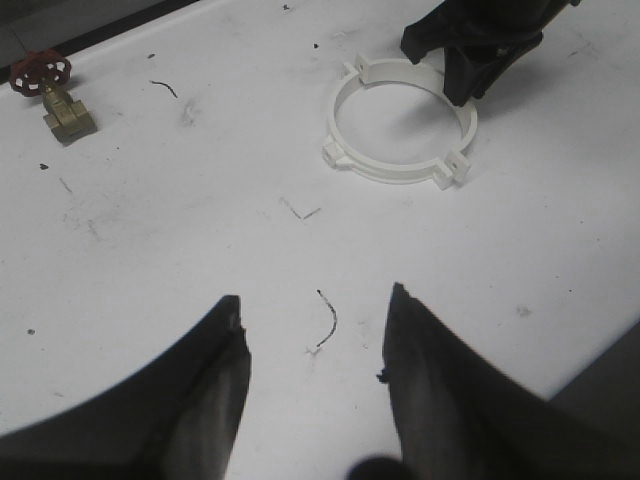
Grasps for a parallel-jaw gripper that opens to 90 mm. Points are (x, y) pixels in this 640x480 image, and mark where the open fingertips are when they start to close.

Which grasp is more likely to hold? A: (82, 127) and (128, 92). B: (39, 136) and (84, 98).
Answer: B

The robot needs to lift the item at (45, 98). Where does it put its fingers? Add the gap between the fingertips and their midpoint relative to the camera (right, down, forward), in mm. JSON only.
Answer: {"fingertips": [[5, 105], [85, 58]], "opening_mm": 79, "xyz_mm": [-241, -120, 434]}

